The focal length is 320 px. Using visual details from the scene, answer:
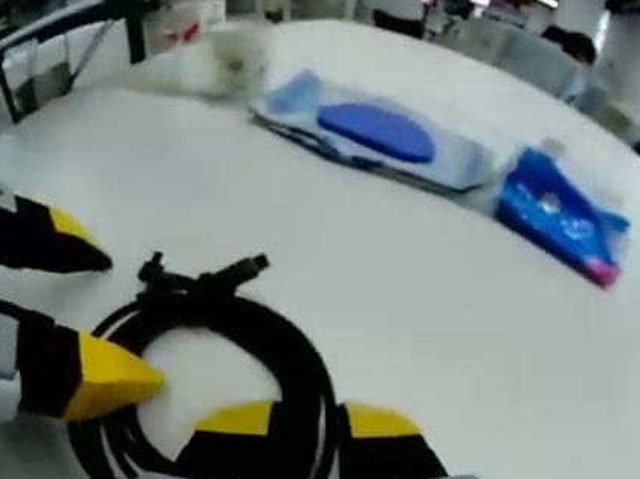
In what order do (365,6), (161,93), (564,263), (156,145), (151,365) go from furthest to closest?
1. (365,6)
2. (161,93)
3. (156,145)
4. (564,263)
5. (151,365)

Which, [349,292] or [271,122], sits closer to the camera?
[349,292]

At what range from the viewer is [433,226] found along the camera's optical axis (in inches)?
8.15

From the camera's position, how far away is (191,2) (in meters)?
0.262

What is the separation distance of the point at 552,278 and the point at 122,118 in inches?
16.62

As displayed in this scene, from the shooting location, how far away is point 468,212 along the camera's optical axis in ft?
0.733

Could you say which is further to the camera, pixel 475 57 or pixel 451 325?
pixel 475 57

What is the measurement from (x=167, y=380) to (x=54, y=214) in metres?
0.099

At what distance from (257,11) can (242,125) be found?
2085 mm

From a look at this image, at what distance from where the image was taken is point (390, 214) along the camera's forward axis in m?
0.210

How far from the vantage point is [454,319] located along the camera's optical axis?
0.518ft

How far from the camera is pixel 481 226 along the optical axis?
215 millimetres

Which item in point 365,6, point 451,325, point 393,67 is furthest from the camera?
point 365,6

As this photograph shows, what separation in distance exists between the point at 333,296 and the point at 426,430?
80mm

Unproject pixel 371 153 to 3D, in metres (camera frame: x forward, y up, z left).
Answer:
(0.254, 0.070, -0.042)

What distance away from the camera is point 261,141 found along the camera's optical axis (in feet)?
0.851

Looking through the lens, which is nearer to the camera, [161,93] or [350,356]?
[350,356]

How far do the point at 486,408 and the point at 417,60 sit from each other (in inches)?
25.61

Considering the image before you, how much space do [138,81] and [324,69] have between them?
27.4 centimetres

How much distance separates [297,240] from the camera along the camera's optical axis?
185mm

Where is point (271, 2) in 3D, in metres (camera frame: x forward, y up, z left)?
(1.695, 1.575, 0.294)

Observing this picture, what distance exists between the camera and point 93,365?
0.257 feet

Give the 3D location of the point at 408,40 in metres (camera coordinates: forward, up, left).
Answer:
(0.761, 0.562, -0.253)
